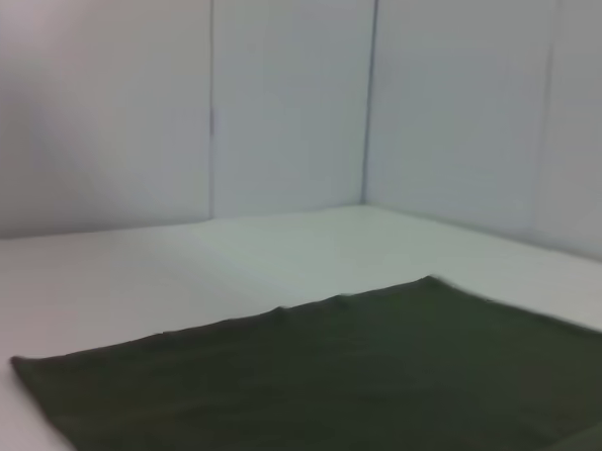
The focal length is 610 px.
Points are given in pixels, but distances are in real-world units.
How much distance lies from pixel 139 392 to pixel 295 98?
0.740m

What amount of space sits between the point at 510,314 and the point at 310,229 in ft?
1.448

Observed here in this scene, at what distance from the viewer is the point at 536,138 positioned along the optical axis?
3.299 feet

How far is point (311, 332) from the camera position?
0.600m

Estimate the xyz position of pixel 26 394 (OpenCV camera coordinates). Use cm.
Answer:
(-20.2, 12.5, 45.4)

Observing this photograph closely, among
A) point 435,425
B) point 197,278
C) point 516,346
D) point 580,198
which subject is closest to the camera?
point 435,425

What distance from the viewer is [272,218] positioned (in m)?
1.123

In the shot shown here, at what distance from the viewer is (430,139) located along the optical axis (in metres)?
1.167

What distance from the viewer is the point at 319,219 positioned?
1139mm

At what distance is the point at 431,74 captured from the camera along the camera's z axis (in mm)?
1145

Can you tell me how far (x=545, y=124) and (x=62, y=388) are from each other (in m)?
0.821

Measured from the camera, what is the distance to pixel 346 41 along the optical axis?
3.760 feet

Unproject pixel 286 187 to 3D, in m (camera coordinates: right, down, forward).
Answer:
(-0.026, -0.071, 1.146)

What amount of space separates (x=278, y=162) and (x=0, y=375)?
0.706m

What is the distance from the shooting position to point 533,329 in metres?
0.640

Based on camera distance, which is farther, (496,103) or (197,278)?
(496,103)

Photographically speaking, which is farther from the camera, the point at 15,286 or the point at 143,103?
the point at 143,103

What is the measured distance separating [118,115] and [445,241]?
0.556m

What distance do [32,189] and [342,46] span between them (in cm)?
60.1

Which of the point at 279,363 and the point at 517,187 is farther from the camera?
the point at 517,187

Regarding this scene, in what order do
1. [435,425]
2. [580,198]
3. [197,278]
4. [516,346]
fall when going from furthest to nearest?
[580,198] → [197,278] → [516,346] → [435,425]

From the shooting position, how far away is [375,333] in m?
0.609

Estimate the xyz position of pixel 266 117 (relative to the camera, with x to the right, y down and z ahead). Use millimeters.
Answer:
(-60, -189, 1075)
